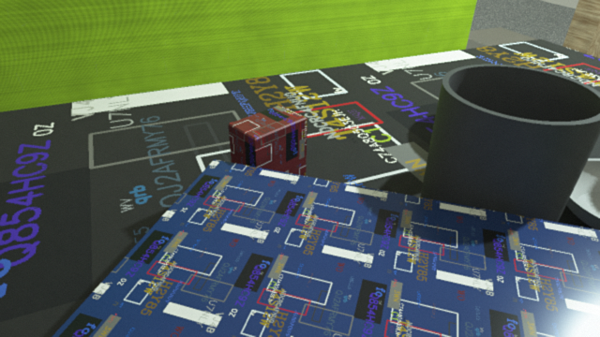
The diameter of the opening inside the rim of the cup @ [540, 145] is 7.7 cm.
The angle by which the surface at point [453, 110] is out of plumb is 1 degree.
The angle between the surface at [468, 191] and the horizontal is 89 degrees.
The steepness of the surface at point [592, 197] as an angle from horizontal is 1 degree.
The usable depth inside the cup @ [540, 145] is 9.0 cm.
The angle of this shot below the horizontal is 33 degrees.
